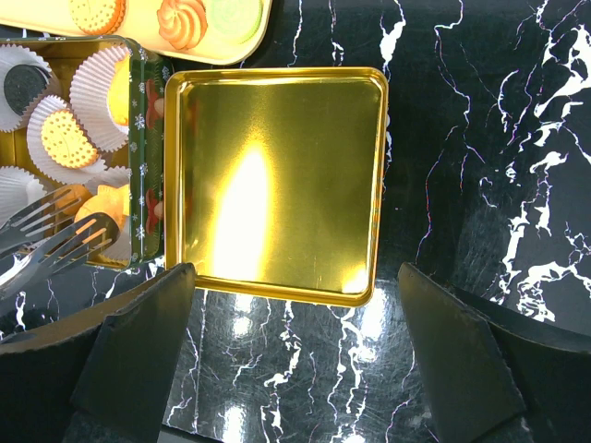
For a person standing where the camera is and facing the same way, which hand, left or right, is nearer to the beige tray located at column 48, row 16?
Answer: Left
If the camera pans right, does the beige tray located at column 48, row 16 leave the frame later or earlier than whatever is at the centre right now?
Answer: Earlier
